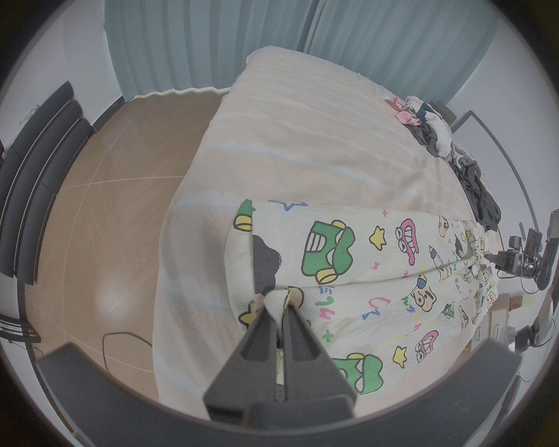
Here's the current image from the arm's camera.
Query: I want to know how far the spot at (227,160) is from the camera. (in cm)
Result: 15.0 cm
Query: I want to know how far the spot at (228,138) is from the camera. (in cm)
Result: 16.6 cm
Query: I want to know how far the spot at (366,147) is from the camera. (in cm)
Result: 22.1 cm
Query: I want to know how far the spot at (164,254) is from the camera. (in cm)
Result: 11.0 cm
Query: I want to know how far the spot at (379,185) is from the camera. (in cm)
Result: 18.2 cm
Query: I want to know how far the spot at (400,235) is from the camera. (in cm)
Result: 12.9 cm
